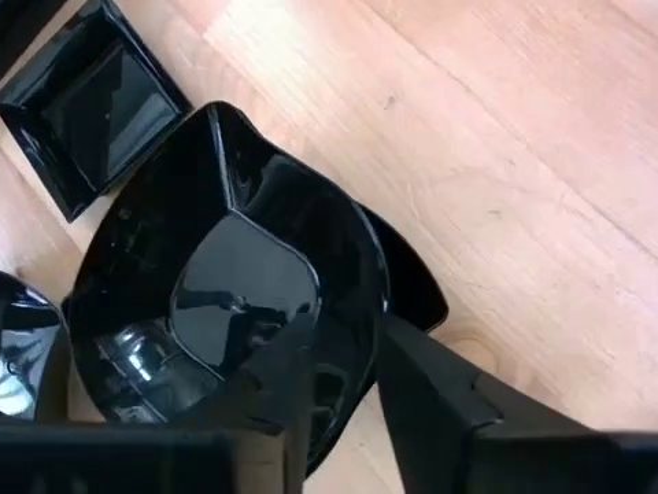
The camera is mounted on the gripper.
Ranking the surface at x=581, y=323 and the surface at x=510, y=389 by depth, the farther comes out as the surface at x=581, y=323.
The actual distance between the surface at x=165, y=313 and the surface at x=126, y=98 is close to 8.8 cm.
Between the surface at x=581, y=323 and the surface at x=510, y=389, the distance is 9.0 cm.
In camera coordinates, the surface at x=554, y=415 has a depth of 6.3 cm.
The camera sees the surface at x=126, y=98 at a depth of 16.6 cm.
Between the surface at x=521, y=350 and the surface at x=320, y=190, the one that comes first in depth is the surface at x=320, y=190.
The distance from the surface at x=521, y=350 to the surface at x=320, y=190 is 8.5 cm.
